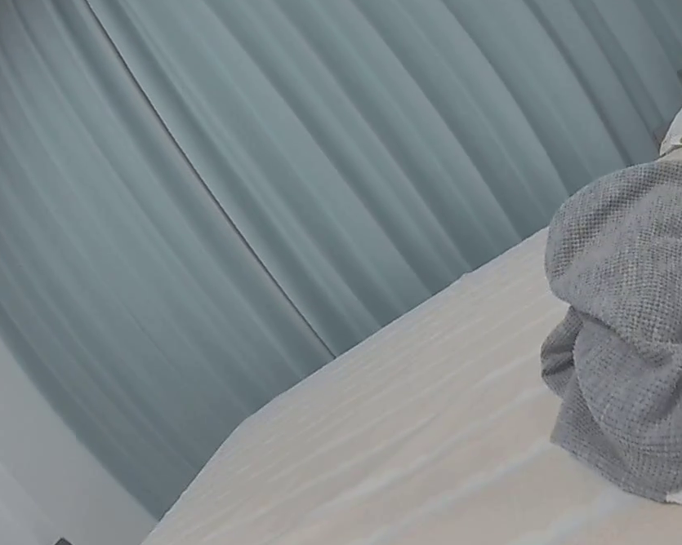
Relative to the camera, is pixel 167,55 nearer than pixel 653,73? no
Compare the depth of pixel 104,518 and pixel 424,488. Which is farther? pixel 104,518
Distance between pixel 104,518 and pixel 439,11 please 2.72m
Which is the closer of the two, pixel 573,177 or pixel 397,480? pixel 397,480
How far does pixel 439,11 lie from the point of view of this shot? 1.27m
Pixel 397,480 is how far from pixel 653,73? 1.51m
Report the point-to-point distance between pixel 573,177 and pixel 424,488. 1.25m
